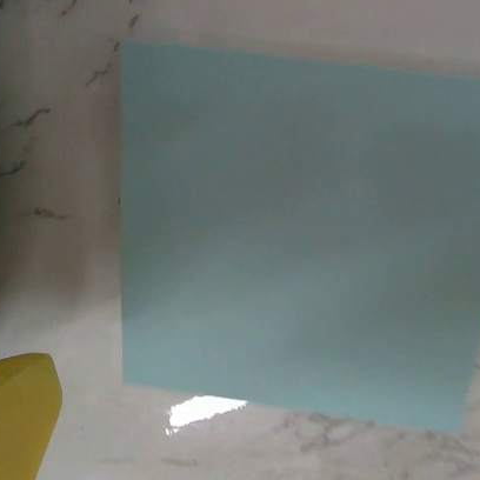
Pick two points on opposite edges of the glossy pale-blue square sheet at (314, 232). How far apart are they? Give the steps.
Actual span: about 7.8 cm
Opposite edges: (294, 409), (334, 63)
Span in the image = sqrt((334 - 294)^2 + (409 - 63)^2) = 348 px
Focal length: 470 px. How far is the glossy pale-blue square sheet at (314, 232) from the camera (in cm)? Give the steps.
Depth = focal length * actual span / span in the image = 470 * 7.8 / 348 = 10.5 cm
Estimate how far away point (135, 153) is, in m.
0.098
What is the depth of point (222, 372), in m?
0.109
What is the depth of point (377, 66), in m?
0.089
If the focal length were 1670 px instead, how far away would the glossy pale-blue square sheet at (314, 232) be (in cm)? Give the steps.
Depth = focal length * actual span / span in the image = 1670 * 7.8 / 348 = 37.4 cm
